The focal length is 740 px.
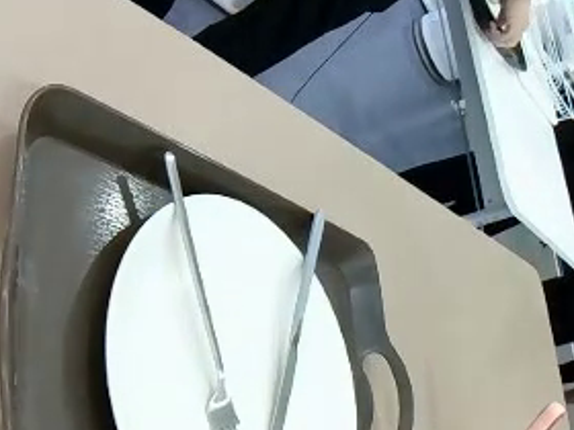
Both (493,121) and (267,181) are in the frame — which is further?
(493,121)

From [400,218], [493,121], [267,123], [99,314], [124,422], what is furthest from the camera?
[493,121]

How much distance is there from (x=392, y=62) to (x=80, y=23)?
9.938 feet

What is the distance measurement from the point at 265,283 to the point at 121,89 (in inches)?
6.87

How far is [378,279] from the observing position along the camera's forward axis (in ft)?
2.220

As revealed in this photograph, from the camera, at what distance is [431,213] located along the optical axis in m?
0.905

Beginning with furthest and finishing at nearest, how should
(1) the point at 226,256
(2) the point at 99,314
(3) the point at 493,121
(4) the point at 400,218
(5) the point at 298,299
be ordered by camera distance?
(3) the point at 493,121 > (4) the point at 400,218 > (5) the point at 298,299 > (1) the point at 226,256 > (2) the point at 99,314

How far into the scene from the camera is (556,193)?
165.5 centimetres

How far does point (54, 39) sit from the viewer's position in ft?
1.512

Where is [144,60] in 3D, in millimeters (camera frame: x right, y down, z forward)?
(-105, -113, 534)

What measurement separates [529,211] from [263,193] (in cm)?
98.1

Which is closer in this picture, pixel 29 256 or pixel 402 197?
pixel 29 256

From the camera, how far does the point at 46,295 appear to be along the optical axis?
15.59 inches

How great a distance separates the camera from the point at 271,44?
1.453m

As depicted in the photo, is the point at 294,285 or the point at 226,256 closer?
the point at 226,256

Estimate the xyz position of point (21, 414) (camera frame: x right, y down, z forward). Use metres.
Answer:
(-0.139, 0.100, 0.359)

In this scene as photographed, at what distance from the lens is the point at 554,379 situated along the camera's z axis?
1.167 m

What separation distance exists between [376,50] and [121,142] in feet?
9.662

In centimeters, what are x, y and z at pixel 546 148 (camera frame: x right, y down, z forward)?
(61.3, -16.5, 169.6)

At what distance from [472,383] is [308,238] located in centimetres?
39.3

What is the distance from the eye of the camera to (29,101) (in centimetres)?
39.0

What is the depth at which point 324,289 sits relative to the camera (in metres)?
0.634

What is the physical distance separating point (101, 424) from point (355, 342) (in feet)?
0.969
